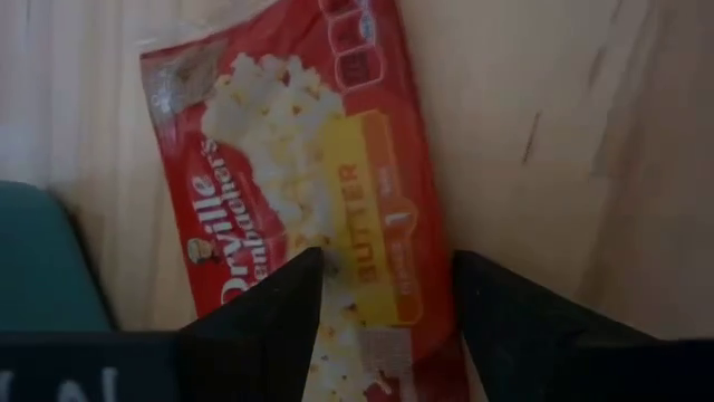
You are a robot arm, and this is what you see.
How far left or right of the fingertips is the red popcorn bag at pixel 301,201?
Left by 2.9 centimetres
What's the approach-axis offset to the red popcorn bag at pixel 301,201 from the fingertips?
About 1.3 centimetres
